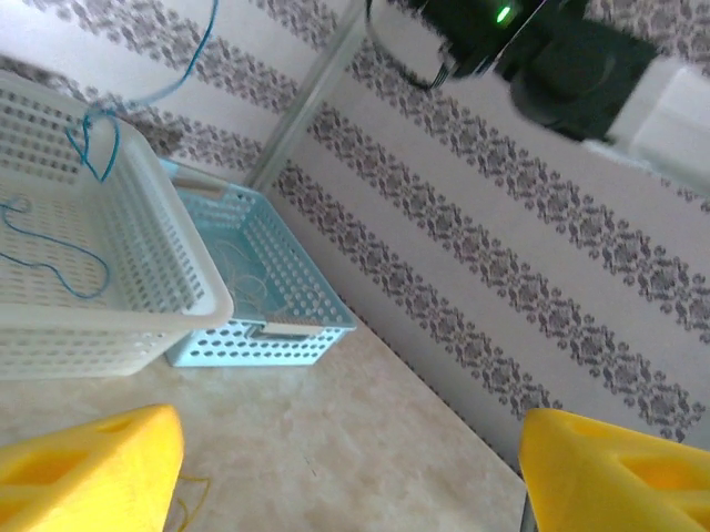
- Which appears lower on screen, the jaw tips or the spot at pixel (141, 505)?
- The spot at pixel (141, 505).
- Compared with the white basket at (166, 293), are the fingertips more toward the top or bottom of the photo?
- Bottom.
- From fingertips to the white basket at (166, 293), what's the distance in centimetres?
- 34.0 cm.
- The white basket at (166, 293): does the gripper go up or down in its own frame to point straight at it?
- Down.
